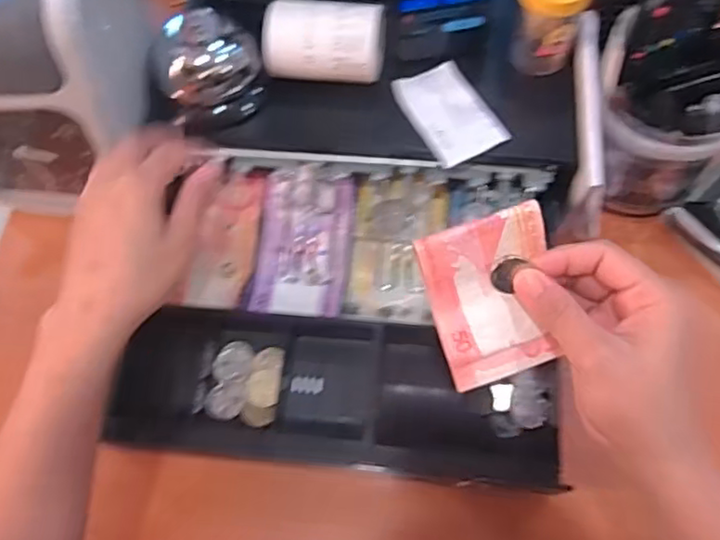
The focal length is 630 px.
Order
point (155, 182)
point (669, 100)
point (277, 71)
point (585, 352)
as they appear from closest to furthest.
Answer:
point (585, 352) → point (155, 182) → point (669, 100) → point (277, 71)

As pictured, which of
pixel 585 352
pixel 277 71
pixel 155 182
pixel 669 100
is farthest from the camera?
pixel 277 71

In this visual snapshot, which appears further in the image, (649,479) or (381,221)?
(381,221)

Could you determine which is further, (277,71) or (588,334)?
(277,71)

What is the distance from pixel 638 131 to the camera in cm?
46.6

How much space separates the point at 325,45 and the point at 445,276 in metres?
0.230

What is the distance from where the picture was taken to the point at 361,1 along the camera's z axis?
47.3cm

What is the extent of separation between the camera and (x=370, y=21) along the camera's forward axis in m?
0.448

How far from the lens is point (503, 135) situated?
0.457 meters

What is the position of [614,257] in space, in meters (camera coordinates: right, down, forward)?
(0.124, -0.006, 0.305)

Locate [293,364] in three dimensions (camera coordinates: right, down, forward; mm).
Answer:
(-48, 68, 453)

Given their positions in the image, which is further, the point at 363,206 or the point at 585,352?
the point at 363,206

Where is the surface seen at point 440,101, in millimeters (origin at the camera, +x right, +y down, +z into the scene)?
(61, -128, 477)

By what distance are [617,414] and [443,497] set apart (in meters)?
0.183

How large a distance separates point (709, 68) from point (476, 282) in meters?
0.269

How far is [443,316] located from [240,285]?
22.0 cm

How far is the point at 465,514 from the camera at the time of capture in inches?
16.71

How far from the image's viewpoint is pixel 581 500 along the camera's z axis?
0.420 metres

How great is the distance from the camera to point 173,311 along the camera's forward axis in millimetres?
462

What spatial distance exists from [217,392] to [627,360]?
0.272 metres

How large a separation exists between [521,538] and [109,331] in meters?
0.294

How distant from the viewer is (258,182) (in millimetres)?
514

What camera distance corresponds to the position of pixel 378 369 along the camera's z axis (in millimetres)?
431
